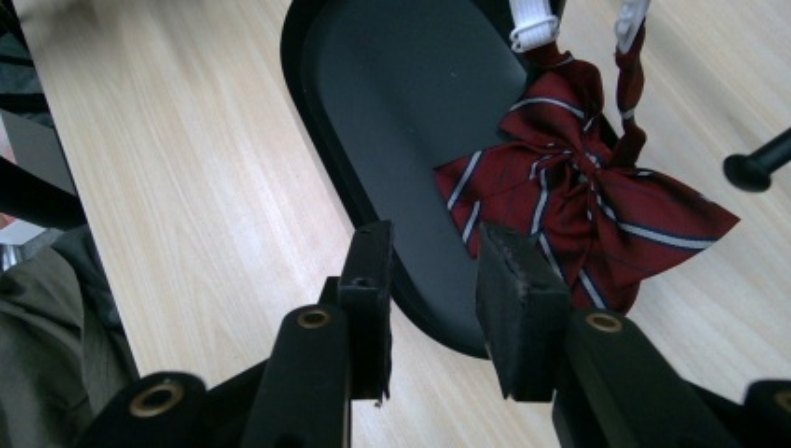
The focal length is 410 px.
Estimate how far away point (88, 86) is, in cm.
34.9
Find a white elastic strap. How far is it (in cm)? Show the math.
Position in the image: (534, 32)
Endpoints: (515, 26), (556, 26)
Apparent size = 556 − 515 = 41 px
Real size ≈ 1.4 cm
Depth = focal length × real size / apparent size = 410 × 1.4 / 41 = 14.0 cm
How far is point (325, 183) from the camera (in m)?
0.29
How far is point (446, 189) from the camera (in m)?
0.26
